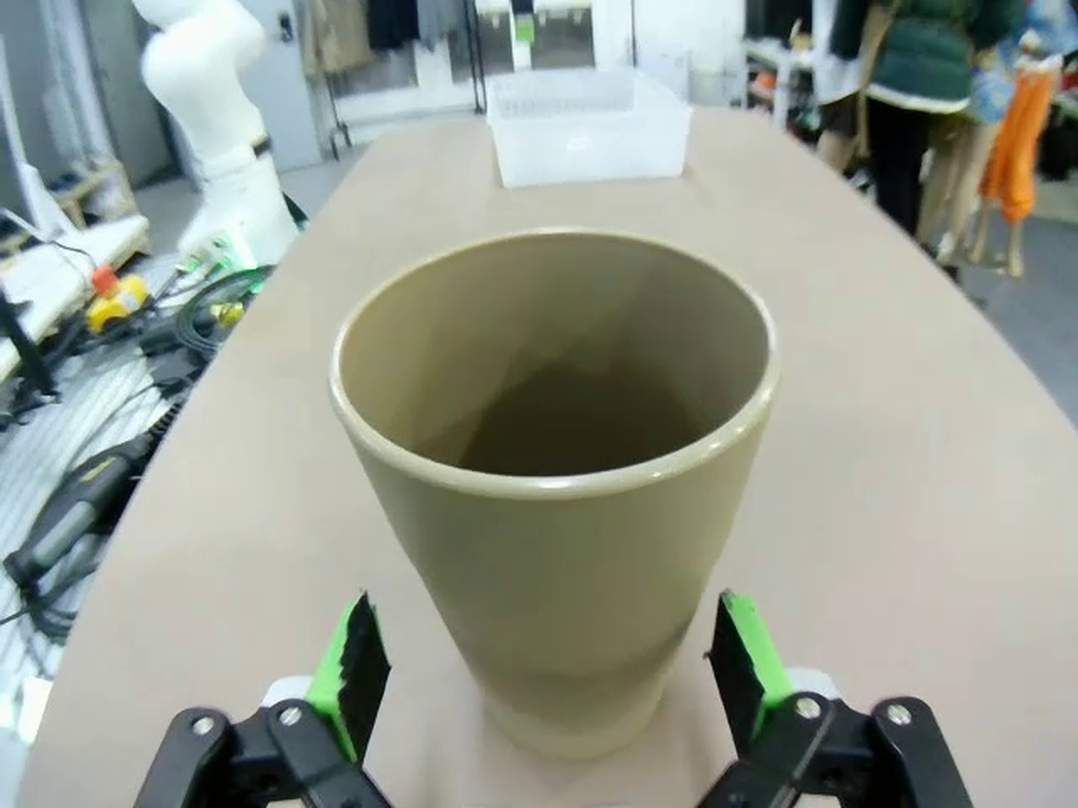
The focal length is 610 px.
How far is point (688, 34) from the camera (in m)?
3.209
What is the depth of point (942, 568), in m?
0.238
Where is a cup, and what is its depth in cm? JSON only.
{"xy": [556, 507], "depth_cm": 8.2}
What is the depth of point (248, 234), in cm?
75.7
